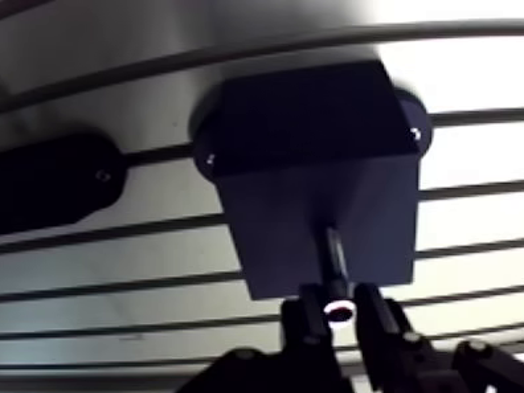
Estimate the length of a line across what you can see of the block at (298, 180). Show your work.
Physical size ≈ 7.4 cm
Opposite edges: (216, 190), (418, 168)
Apparent size = √((418 - 216)² + (190 - 168)²) = 203 px
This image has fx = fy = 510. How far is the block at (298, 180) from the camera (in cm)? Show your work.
Distance = focal length × physical size / apparent size = 510 × 7.4 / 203 = 18.6 cm
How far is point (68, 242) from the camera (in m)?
0.312
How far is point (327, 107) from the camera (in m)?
0.194
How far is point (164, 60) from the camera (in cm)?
22.7
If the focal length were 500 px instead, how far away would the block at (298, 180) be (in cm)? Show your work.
Distance = focal length × physical size / apparent size = 500 × 7.4 / 203 = 18.2 cm
